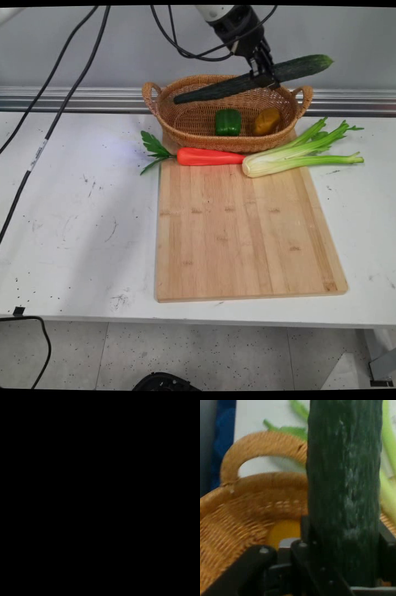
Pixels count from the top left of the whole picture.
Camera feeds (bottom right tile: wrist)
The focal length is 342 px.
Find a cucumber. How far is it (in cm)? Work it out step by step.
Pixel: (345, 449)
Endpoints: (307, 459), (380, 461)
Span in the image = √((380 − 307)² + (461 − 459)²) = 73 px
Real span ≈ 2.9 cm
Depth = focal length × real span / span in the image = 342 × 2.9 / 73 = 13.6 cm
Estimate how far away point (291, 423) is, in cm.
48.0
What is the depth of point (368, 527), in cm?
13.8
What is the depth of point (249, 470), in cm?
46.7
